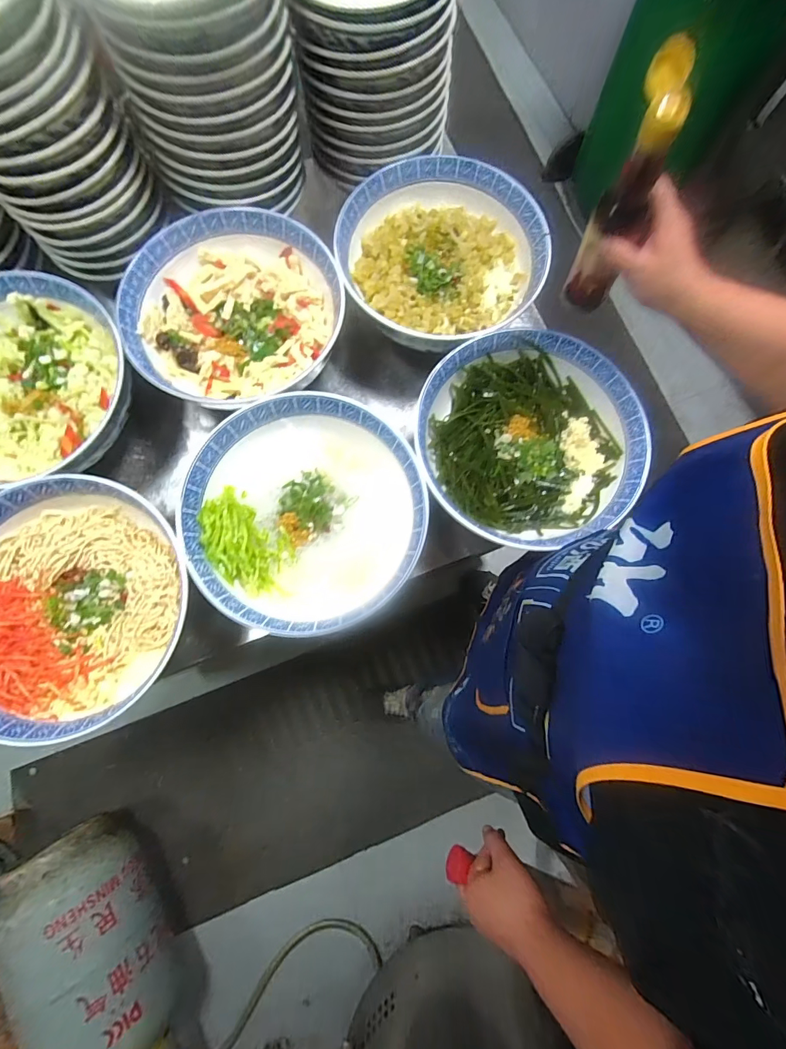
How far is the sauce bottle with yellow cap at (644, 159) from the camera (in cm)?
46.1
